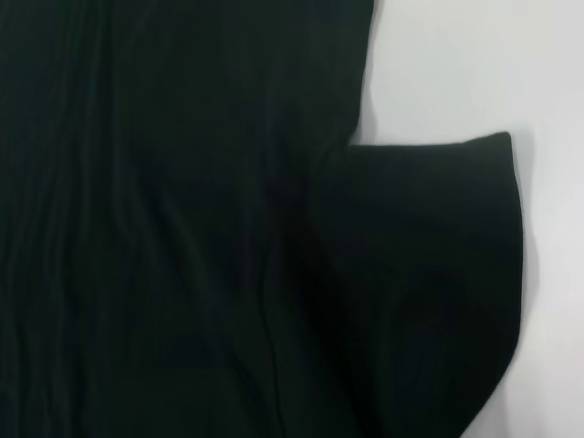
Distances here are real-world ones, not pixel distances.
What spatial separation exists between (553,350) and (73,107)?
1.176 ft

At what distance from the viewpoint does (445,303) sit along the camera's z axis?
22.9cm

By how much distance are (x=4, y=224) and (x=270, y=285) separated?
0.816ft

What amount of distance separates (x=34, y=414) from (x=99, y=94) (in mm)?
218

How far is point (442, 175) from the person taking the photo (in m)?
0.246

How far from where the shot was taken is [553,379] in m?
0.202

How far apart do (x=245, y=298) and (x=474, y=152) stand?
13.0 centimetres

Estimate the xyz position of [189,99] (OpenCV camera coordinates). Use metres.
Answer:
(-0.068, -0.075, 0.346)

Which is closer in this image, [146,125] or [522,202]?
[522,202]

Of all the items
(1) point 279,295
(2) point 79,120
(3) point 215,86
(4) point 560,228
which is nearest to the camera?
(4) point 560,228

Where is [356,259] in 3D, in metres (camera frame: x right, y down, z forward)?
(0.027, 0.018, 0.255)

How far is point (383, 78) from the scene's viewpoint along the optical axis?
278 mm

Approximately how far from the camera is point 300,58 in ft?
1.004

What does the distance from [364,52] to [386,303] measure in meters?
0.130

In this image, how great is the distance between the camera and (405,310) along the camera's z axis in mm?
236

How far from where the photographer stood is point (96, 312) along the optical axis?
33.2 centimetres

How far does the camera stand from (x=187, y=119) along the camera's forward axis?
1.118 feet

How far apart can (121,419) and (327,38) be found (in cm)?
23.2

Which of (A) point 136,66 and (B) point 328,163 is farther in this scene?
(A) point 136,66

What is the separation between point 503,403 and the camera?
208 millimetres

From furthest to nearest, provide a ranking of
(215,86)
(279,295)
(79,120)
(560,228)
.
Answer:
1. (79,120)
2. (215,86)
3. (279,295)
4. (560,228)

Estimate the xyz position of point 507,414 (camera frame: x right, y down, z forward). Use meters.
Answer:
(0.077, 0.072, 0.206)
